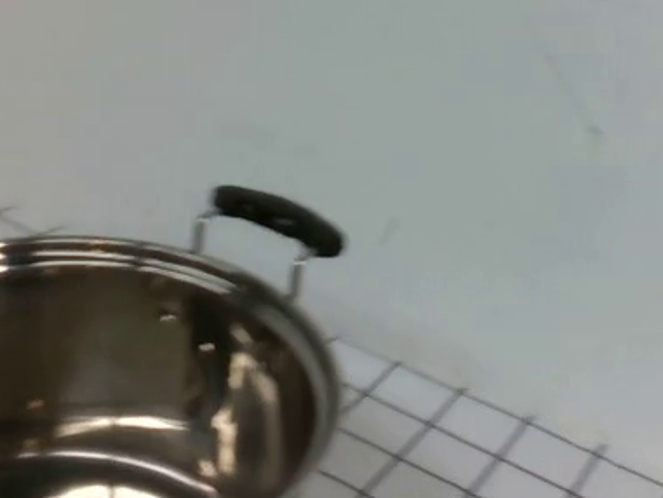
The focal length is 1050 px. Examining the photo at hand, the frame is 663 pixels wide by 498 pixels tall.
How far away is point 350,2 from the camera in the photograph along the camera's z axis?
23.41 inches

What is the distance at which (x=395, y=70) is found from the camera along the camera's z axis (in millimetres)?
601

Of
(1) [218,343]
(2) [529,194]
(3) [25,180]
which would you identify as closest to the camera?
(1) [218,343]

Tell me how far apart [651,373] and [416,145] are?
0.191m

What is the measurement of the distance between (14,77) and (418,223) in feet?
1.031

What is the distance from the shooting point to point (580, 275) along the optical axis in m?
0.604

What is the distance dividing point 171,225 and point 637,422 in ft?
1.110

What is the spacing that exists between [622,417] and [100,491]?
0.308m

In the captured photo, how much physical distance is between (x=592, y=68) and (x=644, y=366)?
0.183 metres

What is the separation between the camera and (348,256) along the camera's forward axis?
681 mm

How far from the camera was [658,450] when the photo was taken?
63.1cm

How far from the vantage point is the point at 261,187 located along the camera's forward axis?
0.689m

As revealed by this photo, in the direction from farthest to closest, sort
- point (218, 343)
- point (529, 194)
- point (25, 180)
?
point (25, 180) > point (529, 194) > point (218, 343)

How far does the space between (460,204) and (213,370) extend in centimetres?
19.6

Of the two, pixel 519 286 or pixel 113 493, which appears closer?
pixel 113 493

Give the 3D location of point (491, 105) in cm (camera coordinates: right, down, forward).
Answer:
(8.9, -8.0, 58.0)

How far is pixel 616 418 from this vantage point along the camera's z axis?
25.12 inches

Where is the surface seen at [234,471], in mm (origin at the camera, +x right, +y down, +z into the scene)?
(-46, 105, 510)

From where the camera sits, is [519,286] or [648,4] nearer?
[648,4]

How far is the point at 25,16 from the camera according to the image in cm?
72.3

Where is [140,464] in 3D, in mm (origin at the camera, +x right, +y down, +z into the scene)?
(-94, 105, 530)

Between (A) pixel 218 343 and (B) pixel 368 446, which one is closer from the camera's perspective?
(A) pixel 218 343

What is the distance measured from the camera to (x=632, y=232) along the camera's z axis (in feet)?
1.882
